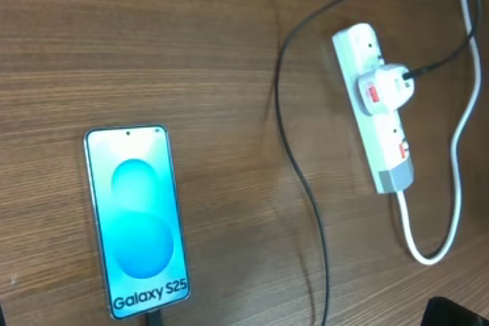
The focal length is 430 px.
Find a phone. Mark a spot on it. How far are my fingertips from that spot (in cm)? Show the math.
Where the fingertips would meet: pixel (212, 320), depth ~ 9.5 cm
Phone: pixel (129, 150), depth ~ 33.5 cm
Ahead = object depth - fingertip depth = 33.5 - 9.5 = 24.0 cm
Right of the fingertips ~ -6.7 cm
Down from the fingertips ~ -4.9 cm
Total distance = sqrt(ahead**2 + right**2 + down**2) = sqrt(24.0**2 + (-6.7)**2 + (-4.9)**2) = 25.4 cm
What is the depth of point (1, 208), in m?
0.288
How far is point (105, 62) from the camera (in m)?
0.342
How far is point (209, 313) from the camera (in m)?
0.372
